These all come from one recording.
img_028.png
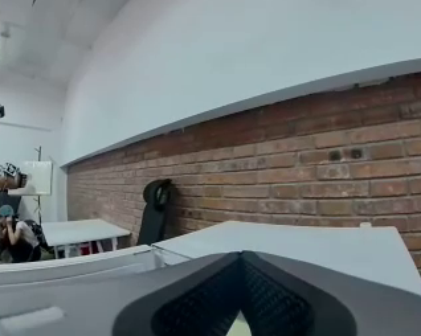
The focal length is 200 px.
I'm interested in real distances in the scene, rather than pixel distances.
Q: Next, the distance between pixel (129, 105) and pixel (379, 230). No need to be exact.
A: 148 cm
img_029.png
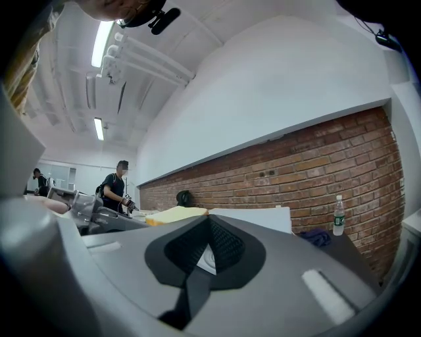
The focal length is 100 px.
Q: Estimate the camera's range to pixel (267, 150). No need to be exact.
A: 66 cm
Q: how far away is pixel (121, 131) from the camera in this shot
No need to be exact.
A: 258 cm
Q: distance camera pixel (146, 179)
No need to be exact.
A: 214 cm
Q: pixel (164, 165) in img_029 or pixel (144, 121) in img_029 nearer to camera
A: pixel (164, 165) in img_029
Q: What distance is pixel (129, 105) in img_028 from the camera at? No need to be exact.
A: 133 cm
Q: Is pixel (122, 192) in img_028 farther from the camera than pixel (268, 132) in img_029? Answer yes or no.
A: yes
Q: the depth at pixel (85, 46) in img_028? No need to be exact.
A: 250 cm
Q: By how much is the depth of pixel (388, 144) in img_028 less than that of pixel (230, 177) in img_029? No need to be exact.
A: 38 cm
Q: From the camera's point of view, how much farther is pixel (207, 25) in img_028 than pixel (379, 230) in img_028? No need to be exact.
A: 52 cm
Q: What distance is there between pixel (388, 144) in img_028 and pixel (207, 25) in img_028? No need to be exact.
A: 93 cm
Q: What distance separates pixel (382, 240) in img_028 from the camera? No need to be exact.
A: 27 cm
